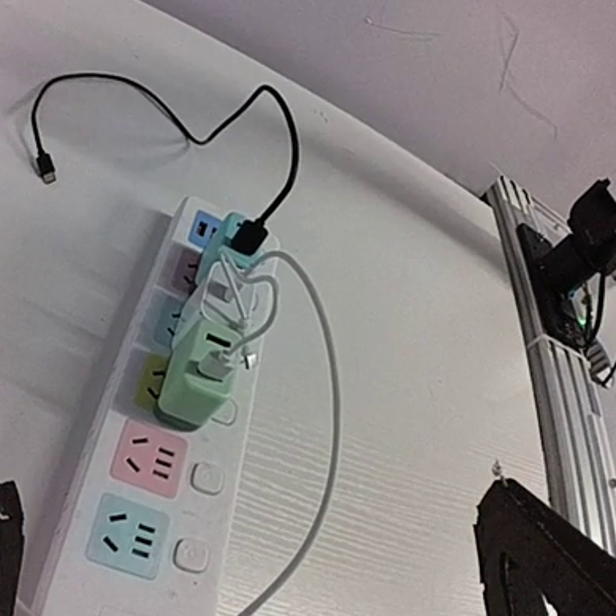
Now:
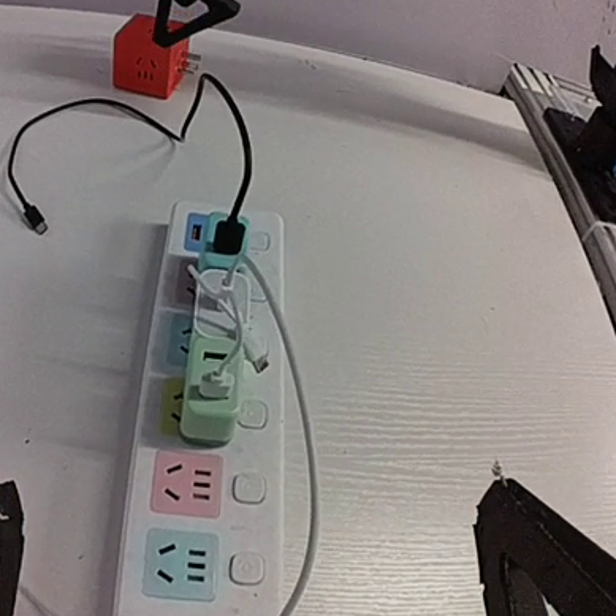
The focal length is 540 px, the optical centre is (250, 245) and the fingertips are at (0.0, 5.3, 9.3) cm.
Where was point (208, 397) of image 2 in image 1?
[205, 376]
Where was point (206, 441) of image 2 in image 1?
[179, 421]
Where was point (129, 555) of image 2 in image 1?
[78, 514]
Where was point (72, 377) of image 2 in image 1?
[46, 327]
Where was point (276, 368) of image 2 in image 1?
[253, 374]
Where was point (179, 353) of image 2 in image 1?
[165, 334]
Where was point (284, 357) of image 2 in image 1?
[259, 367]
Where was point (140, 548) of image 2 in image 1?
[91, 510]
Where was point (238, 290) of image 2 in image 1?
[244, 289]
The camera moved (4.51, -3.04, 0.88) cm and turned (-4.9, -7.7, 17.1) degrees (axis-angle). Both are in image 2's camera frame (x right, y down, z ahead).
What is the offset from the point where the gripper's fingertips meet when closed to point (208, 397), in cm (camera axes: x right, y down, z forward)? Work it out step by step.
In image 1: (205, 376)
Lens distortion: small
With the camera's turn undone = (205, 376) rotated by (4.9, 7.7, -17.1) degrees = (310, 325)
Shift in x = 310 − 208 = 102 px
Pixels from centre = 310 − 250 = 60 px
Depth = (focal length × move right − pixels from centre × move ahead) ÷ shift = (540 × 4.51 − 60 × 0.88) ÷ 102 = (2435.4 − 52.8) ÷ 102 = 2382.6 ÷ 102 = 23.4 cm
Right of the camera ≈ -1.9 cm
Down from the camera ≈ 6.8 cm
From the fingertips = (right, down, depth) − fingertips = (-1.9, 6.8, 23.4) − (0.0, 5.3, 9.3) = (-1.9, 1.5, 14.1) cm
Between the fingers? no
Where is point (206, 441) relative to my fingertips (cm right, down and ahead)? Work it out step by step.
In image 1: (179, 421)
Lens distortion: small
With the camera's turn undone = (179, 421) rotated by (4.9, 7.7, -17.1) degrees = (298, 373)
Shift in x = 298 − 206 = 92 px
Pixels from centre = 298 − 250 = 48 px
Depth = (focal length × move right − pixels from centre × move ahead) ÷ shift = (540 × 4.51 − 48 × 0.88) ÷ 92 = (2435.4 − 42.24) ÷ 92 = 2393.16 ÷ 92 = 26.0 cm
Right of the camera ≈ -2.2 cm
Down from the camera ≈ 9.9 cm
From the fingertips = (right, down, depth) − fingertips = (-2.2, 9.9, 26.0) − (0.0, 5.3, 9.3) = (-2.2, 4.6, 16.7) cm
Between the fingers? no
